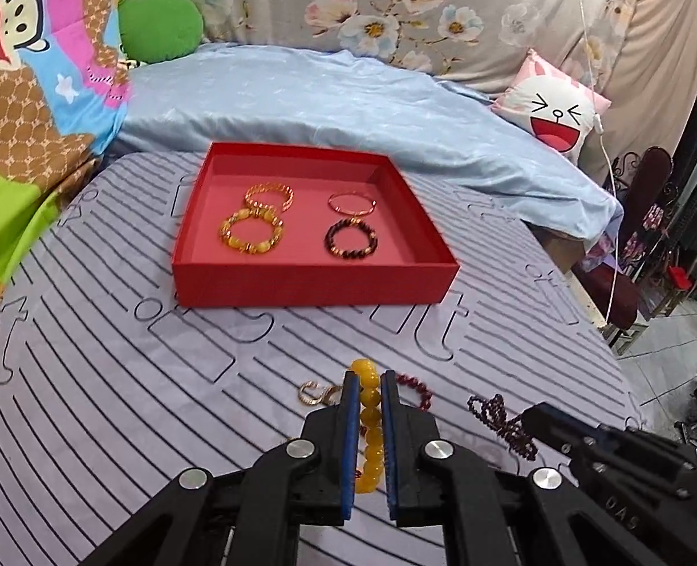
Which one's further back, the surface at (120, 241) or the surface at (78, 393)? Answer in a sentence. In terms of distance to the camera, between the surface at (120, 241) and the surface at (78, 393) the larger belongs to the surface at (120, 241).
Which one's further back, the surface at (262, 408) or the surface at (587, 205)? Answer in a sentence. In terms of distance to the camera, between the surface at (262, 408) and the surface at (587, 205) the larger belongs to the surface at (587, 205).
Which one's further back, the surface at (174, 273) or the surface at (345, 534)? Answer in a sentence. In terms of distance to the camera, between the surface at (174, 273) and the surface at (345, 534) the larger belongs to the surface at (174, 273).
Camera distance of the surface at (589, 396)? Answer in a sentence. The surface at (589, 396) is at a depth of 278 mm.
